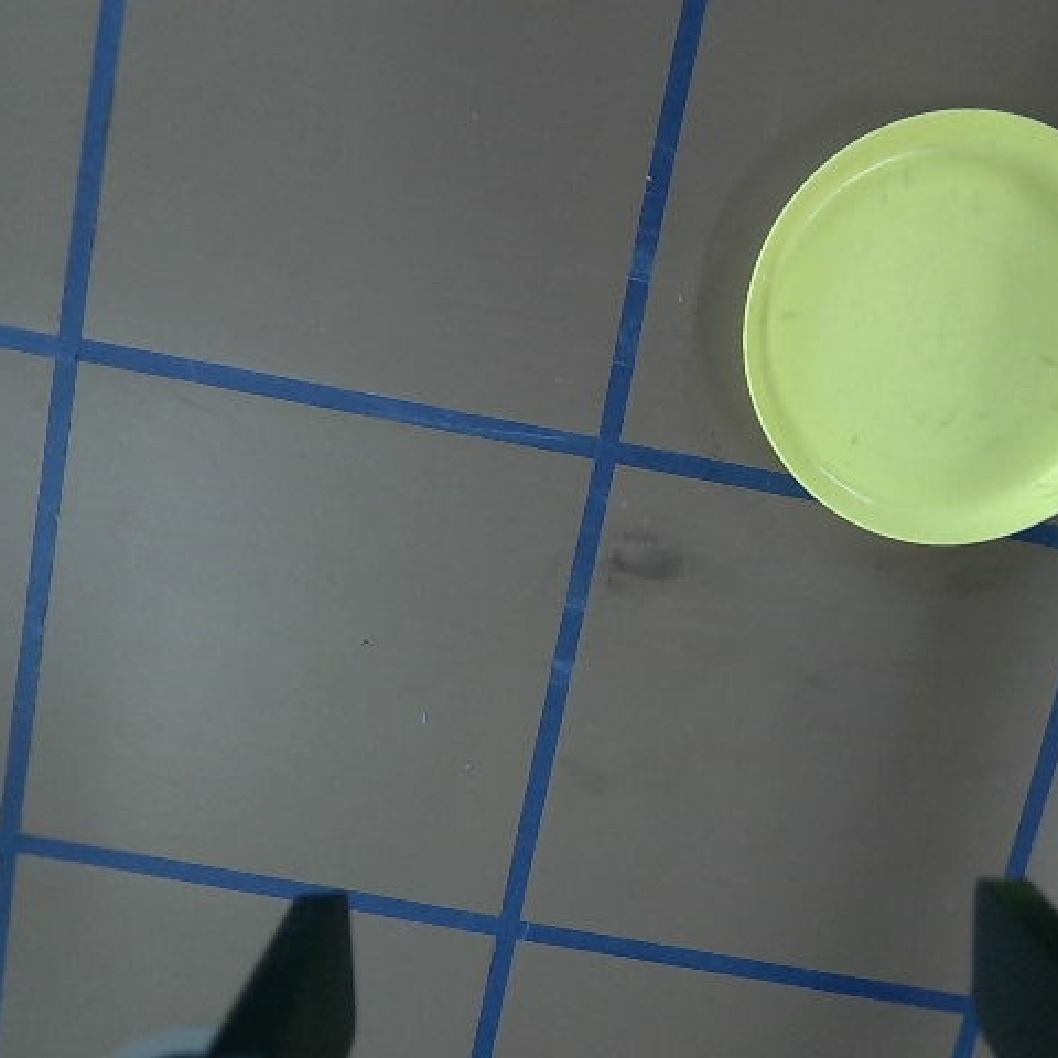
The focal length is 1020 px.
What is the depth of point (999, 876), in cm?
50.0
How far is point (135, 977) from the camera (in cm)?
50.3
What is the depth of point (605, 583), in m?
0.474
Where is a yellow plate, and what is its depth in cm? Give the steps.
Pixel: (957, 314)
Endpoints: (955, 111), (955, 543)
Span in the image = 543 - 111 = 432 px
Real span ≈ 18.5 cm
Depth = focal length × real span / span in the image = 1020 × 18.5 / 432 = 43.7 cm
